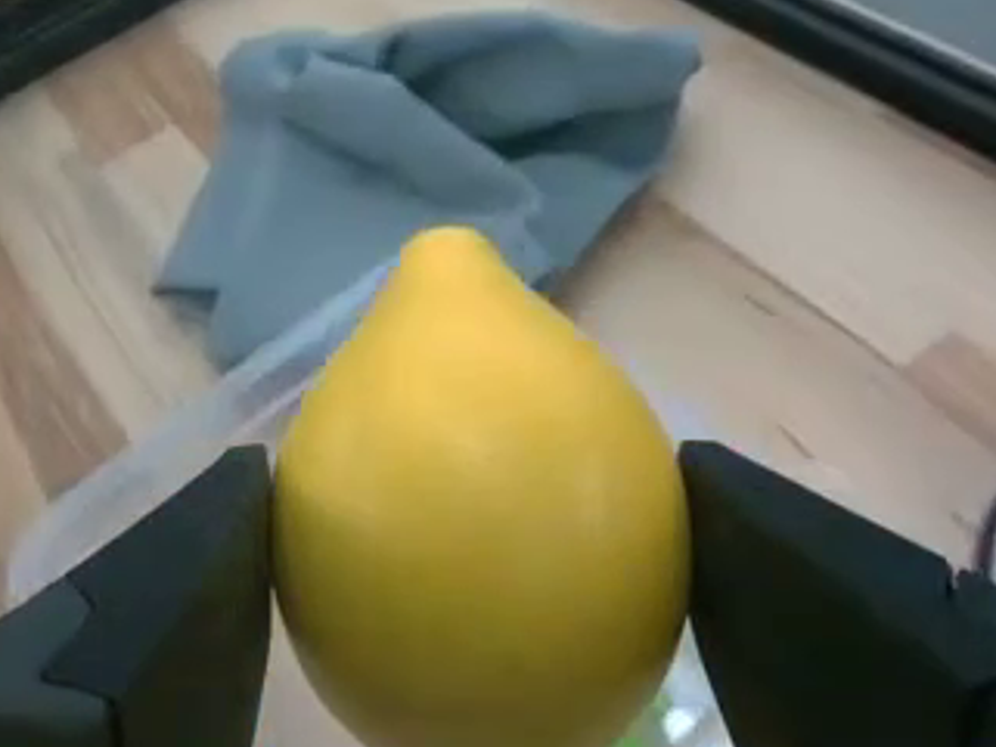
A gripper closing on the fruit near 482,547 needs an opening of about 0.044 metres.
